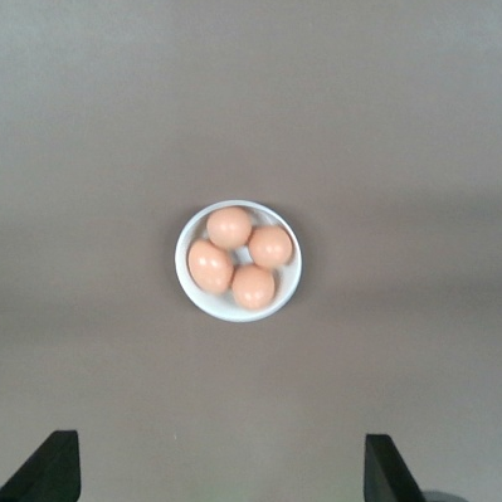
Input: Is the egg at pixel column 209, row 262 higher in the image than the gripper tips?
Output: yes
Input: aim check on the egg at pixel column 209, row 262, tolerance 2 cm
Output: no
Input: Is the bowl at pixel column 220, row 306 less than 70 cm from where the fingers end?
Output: yes
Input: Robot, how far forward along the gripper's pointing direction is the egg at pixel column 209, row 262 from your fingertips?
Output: 30.6 cm
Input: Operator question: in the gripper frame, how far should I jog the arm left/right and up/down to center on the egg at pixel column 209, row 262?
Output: left: 3.3 cm, then up: 2.9 cm
